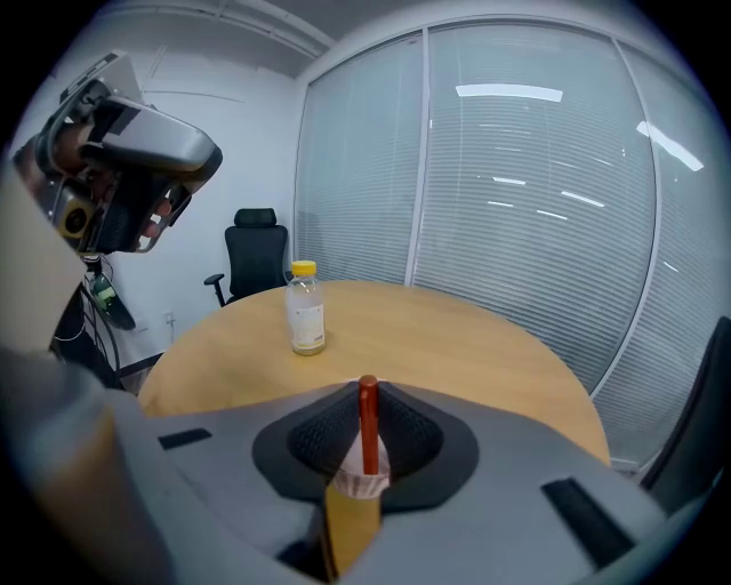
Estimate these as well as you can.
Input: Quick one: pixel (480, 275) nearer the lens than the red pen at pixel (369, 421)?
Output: Nope.
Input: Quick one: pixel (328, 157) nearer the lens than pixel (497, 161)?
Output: Nope.
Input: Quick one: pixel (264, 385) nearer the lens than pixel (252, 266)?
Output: Yep.
